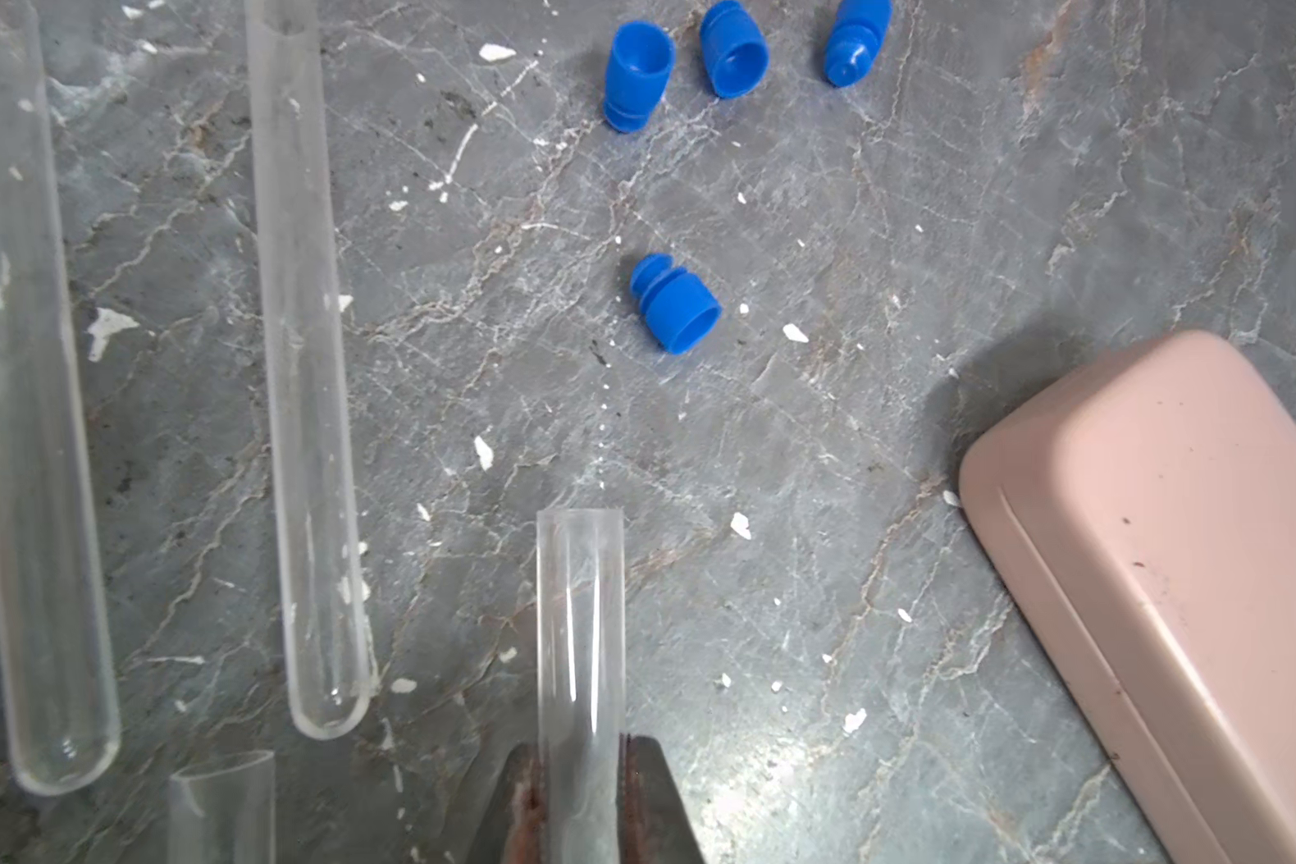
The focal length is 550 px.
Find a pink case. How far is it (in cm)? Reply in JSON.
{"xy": [1173, 532], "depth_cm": 11.5}
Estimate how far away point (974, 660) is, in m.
0.133
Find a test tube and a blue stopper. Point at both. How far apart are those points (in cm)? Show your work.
Test tube: pixel (52, 631), depth ~ 10.1 cm
Blue stopper: pixel (681, 310), depth ~ 12.5 cm
Offset across the image ~ 13.5 cm
Depth offset = 12.5 - 10.1 = 2.4 cm
Distance = sqrt(offset across the image**2 + depth offset**2) = sqrt(13.5**2 + 2.4**2) = 13.7 cm
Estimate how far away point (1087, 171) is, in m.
0.176
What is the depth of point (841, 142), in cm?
16.0
